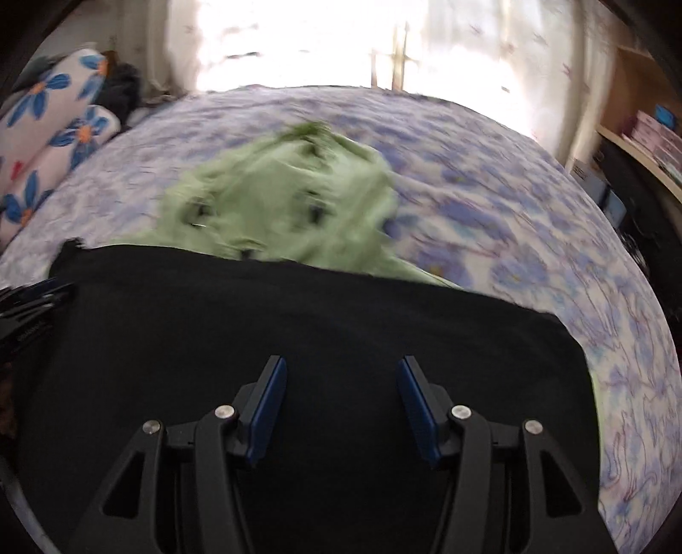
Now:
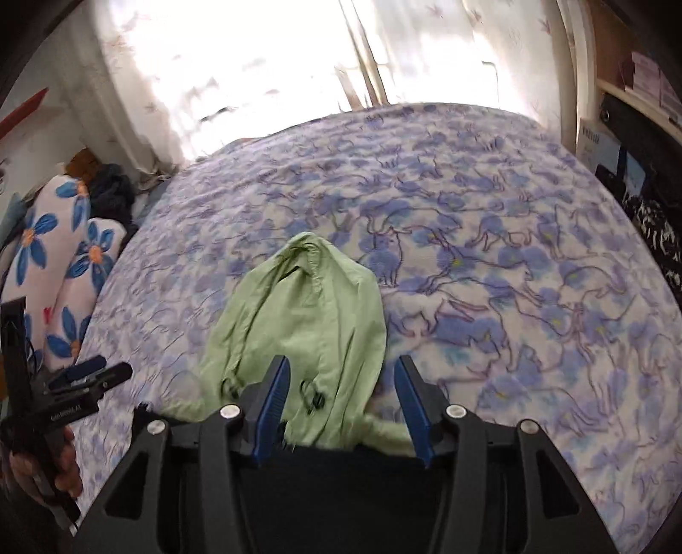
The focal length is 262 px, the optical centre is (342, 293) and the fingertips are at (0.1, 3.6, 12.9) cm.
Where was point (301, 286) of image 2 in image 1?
[308, 155]
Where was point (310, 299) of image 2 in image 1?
[317, 163]
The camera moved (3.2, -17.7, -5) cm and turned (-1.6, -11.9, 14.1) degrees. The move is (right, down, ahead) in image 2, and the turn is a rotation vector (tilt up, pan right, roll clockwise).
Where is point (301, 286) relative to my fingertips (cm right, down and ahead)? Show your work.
In image 1: (308, 155)
Lens distortion: too large to triangulate
Depth by eye ≈ 35.3 cm
Right of the camera = (x - centre x) × depth / focal length = (301 - 342) × 35.3 / 262 = -5.5 cm
Down from the camera = (y - centre y) × depth / focal length = (286 - 293) × 35.3 / 262 = -0.9 cm
Offset = (right, down, depth) - fingertips = (-5.5, -0.9, 35.3) - (0.1, 3.6, 12.9) = (-5.6, -4.5, 22.4) cm
Would closing now pinch that exact spot? no
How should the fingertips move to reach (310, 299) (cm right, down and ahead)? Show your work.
In image 1: (317, 163)
Lens distortion: too large to triangulate
Depth by eye ≈ 33.8 cm
Right of the camera = (x - centre x) × depth / focal length = (310 - 342) × 33.8 / 262 = -4.1 cm
Down from the camera = (y - centre y) × depth / focal length = (299 - 293) × 33.8 / 262 = 0.8 cm
Offset = (right, down, depth) - fingertips = (-4.1, 0.8, 33.8) - (0.1, 3.6, 12.9) = (-4.2, -2.8, 20.9) cm
Would closing now pinch that exact spot? no
